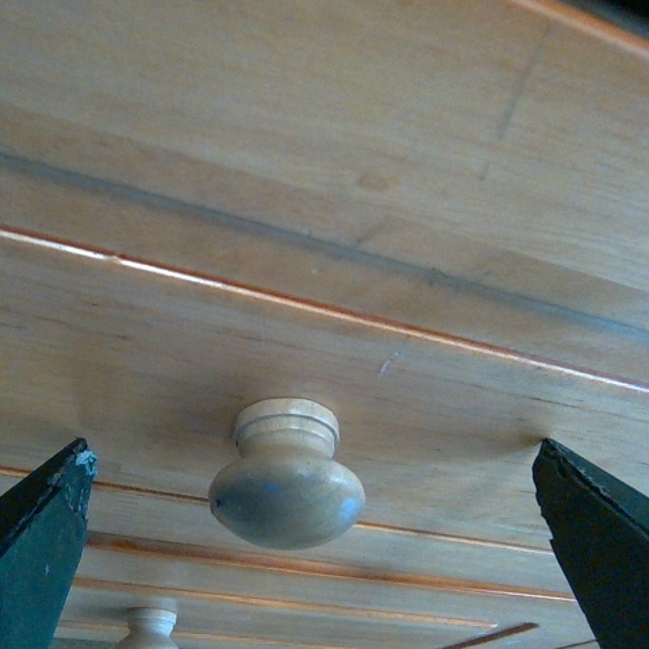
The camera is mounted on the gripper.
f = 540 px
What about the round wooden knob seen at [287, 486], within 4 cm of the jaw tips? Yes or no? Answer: yes
